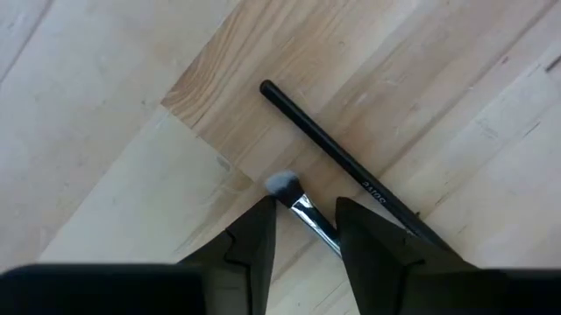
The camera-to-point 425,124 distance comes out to 0.10 m.
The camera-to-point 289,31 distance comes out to 0.09 m.
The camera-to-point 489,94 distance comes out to 0.10 m.
